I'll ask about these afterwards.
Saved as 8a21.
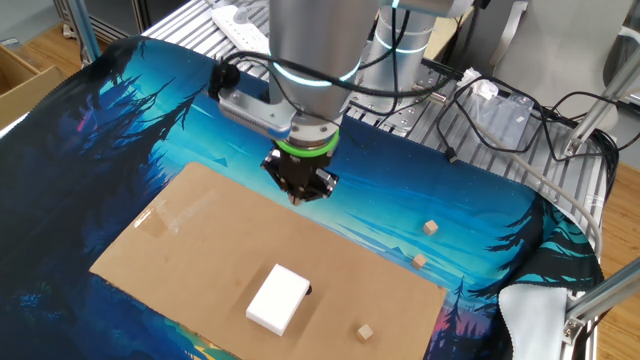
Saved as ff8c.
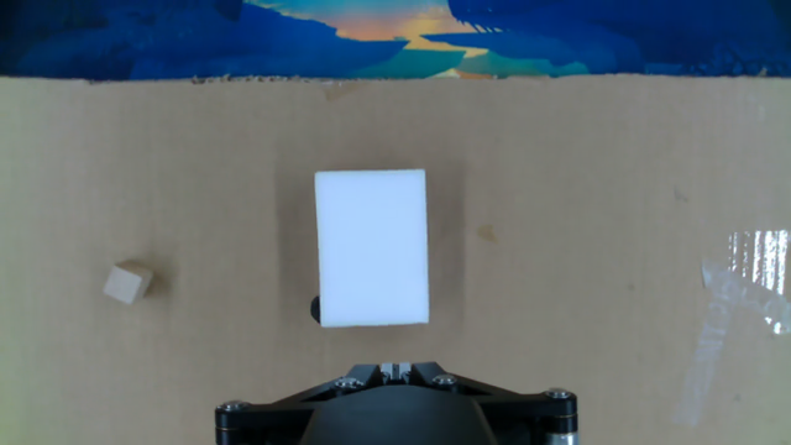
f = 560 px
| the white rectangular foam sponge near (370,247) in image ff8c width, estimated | 6.7 centimeters |
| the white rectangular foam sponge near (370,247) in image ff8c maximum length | 9.8 centimeters |
